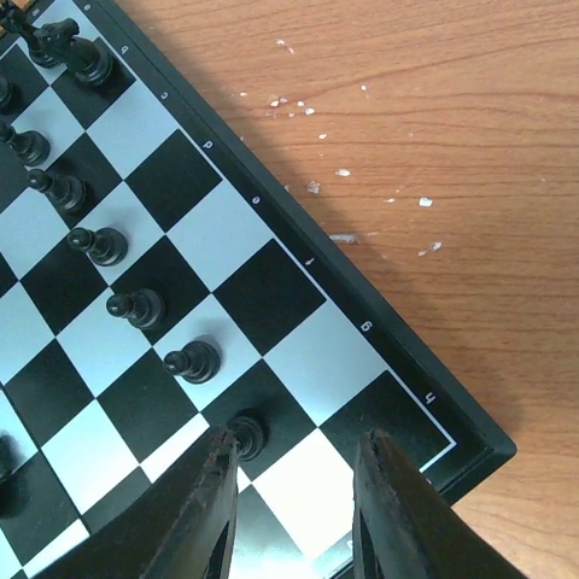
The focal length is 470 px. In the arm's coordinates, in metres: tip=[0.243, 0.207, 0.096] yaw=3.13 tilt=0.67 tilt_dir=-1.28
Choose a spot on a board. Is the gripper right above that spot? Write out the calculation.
Board: at (19, 356)
Where the gripper would land: (349, 410)
Offset right in the picture ≈ -0.137 m
Offset up in the picture ≈ 0.019 m
Picture right, in the arm's axes = (cos(yaw), sin(yaw)) = (cos(3.13), sin(3.13)) = (-1.000, 0.012)
Picture up, in the arm's axes = (-sin(yaw), cos(yaw)) = (-0.012, -1.000)
Move = offset right · picture right + offset up · picture up = -0.137 · (-1.000, 0.012) + 0.019 · (-0.012, -1.000) = (0.137, -0.021) m
New position = tip + move = (0.243, 0.207) + (0.137, -0.021) = (0.380, 0.186) m
Distance to move = √(0.137² + (-0.021)²) = 0.139 m
Lined up (within 0.02 m)? 0.139 ≥ 0.02, so no
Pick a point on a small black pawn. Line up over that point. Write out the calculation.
Small black pawn: at (30, 145)
Where the gripper would land: (349, 410)
Offset right in the picture ≈ -0.131 m
Offset up in the picture ≈ 0.108 m
Picture right, in the arm's axes = (cos(yaw), sin(yaw)) = (cos(3.13), sin(3.13)) = (-1.000, 0.012)
Picture up, in the arm's axes = (-sin(yaw), cos(yaw)) = (-0.012, -1.000)
Move = offset right · picture right + offset up · picture up = -0.131 · (-1.000, 0.012) + 0.108 · (-0.012, -1.000) = (0.130, -0.110) m
New position = tip + move = (0.243, 0.207) + (0.130, -0.110) = (0.373, 0.097) m
Distance to move = √(0.130² + (-0.110)²) = 0.170 m
Lined up already (within 0.02 m)? 0.170 ≥ 0.02, so no
